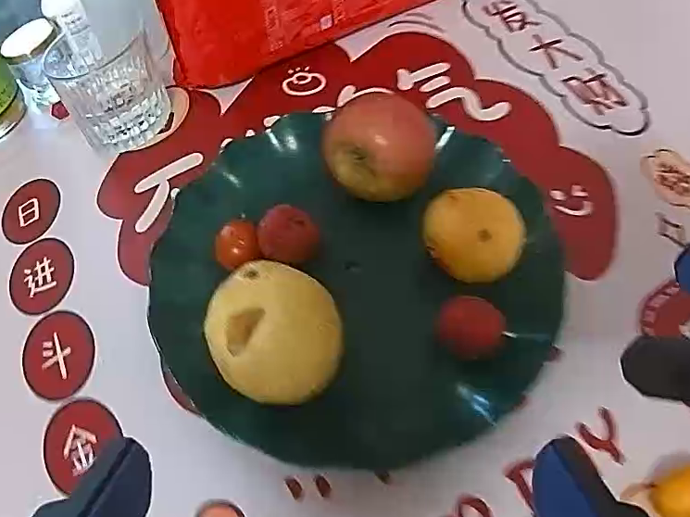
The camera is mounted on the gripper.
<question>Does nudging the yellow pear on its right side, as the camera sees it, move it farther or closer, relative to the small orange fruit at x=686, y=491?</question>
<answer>farther</answer>
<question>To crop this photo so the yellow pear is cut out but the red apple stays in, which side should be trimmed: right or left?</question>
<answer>left</answer>
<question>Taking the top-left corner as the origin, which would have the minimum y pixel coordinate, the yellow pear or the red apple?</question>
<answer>the red apple</answer>
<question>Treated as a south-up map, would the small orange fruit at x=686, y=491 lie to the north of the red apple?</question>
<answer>yes</answer>
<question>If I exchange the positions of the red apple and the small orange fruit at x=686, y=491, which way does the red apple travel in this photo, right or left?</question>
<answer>right</answer>
